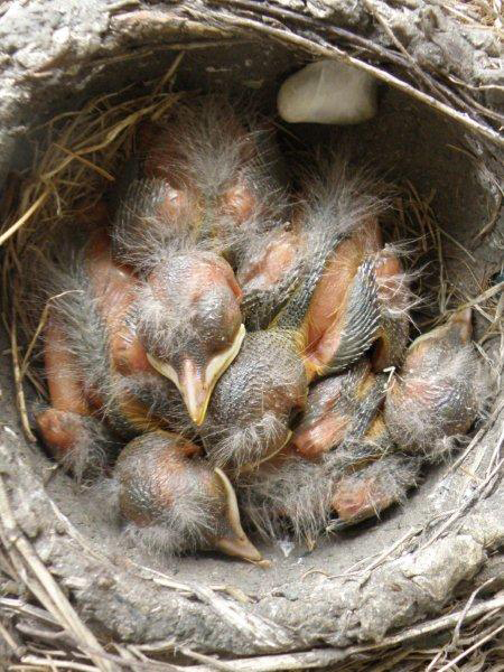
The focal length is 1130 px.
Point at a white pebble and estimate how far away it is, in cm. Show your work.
Position in the image: (328, 94)
Edge pixels: (278, 96), (375, 92)
Size in the image = √((375 − 278)² + (96 − 92)²) = 97 px
Real size ≈ 1.9 cm
Distance = focal length × real size / size in the image = 1130 × 1.9 / 97 = 22.1 cm
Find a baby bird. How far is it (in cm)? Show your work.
Position in the image: (195, 240)
Edge pixels: (193, 421), (211, 96)
Size in the image = √((211 − 193)² + (421 − 96)²) = 325 px
Real size ≈ 6.5 cm
Distance = focal length × real size / size in the image = 1130 × 6.5 / 325 = 22.6 cm
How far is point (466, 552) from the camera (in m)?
0.200
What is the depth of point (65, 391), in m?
0.225
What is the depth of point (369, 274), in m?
0.227
